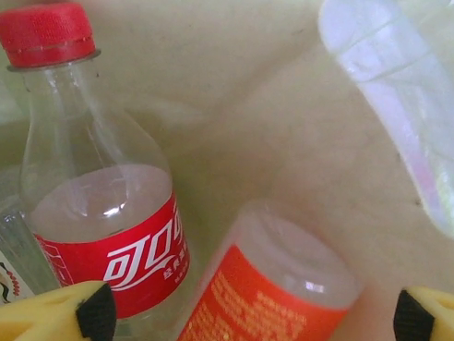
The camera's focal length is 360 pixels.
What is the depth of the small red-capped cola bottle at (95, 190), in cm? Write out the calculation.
True size ≈ 14.1 cm
Endpoints: (50, 5), (131, 333)
Size in pixels = √((131 - 50)² + (333 - 5)²) = 338 px
Distance = focal length · true size / size in pixels = 360 · 14.1 / 338 = 15.0 cm
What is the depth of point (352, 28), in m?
0.107
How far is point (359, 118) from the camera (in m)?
0.123
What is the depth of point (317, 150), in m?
0.150
